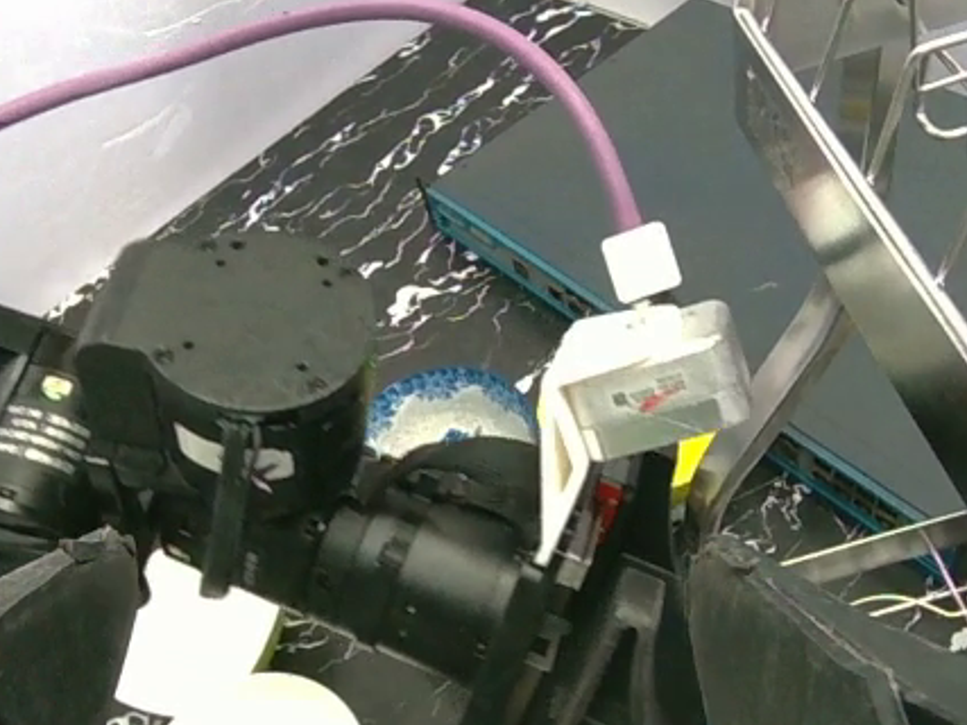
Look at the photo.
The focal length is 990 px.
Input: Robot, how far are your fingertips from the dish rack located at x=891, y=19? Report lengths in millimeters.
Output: roughly 187 mm
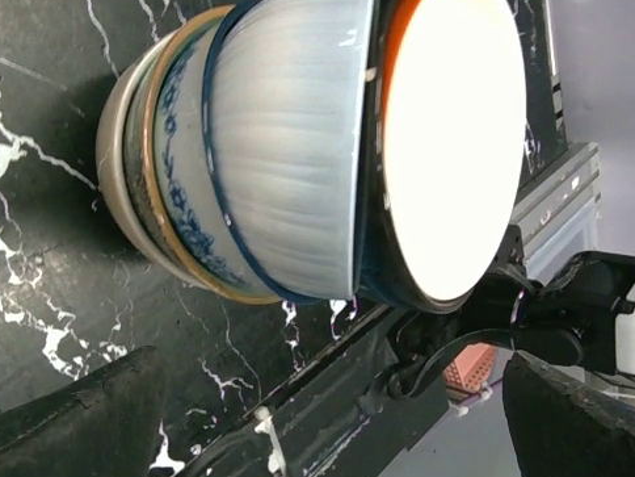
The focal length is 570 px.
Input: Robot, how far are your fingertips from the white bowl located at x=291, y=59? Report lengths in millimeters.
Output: roughly 88 mm
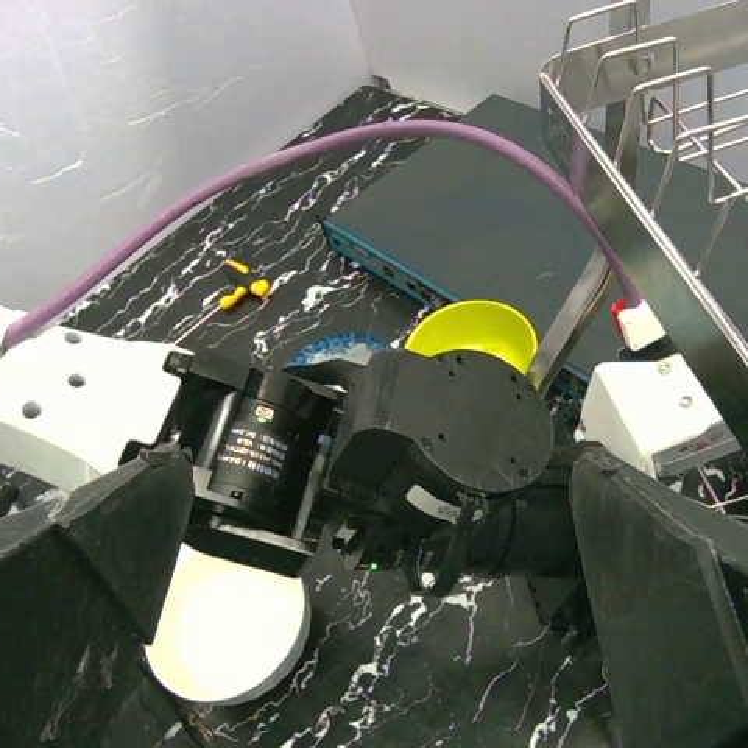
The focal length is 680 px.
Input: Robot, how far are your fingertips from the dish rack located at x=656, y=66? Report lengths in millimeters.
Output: roughly 225 mm
